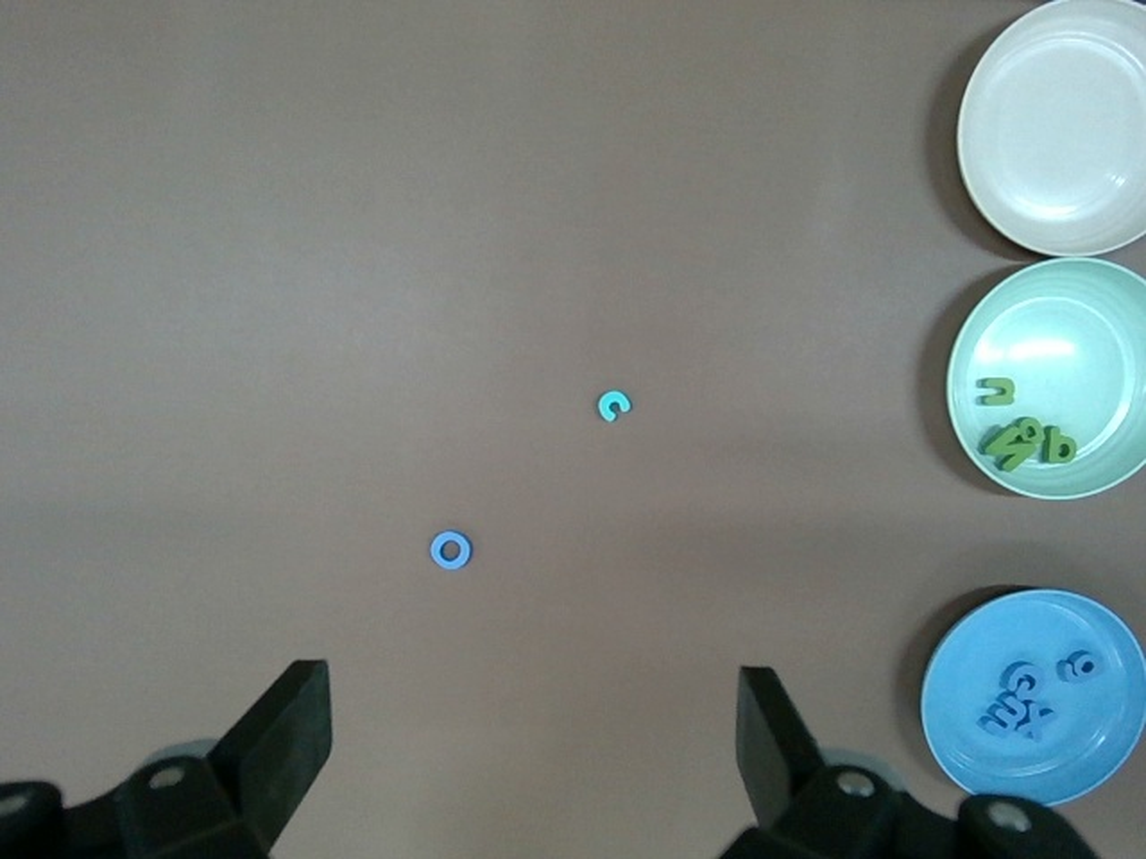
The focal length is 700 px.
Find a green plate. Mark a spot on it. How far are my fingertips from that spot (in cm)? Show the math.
Where the fingertips would meet: pixel (535, 699), depth ≈ 16.4 cm
Green plate: pixel (1057, 335), depth ≈ 57.6 cm
Ahead = object depth − fingertip depth = 57.6 − 16.4 = 41.2 cm
Right of the fingertips ≈ 41.1 cm
Down from the fingertips ≈ -14.8 cm
Total distance = √(ahead² + right² + down²) = √(41.2² + 41.1² + (-14.8)²) = 60.0 cm
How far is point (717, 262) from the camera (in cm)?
57.2
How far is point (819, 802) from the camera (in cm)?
10.1
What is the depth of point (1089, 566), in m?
0.604
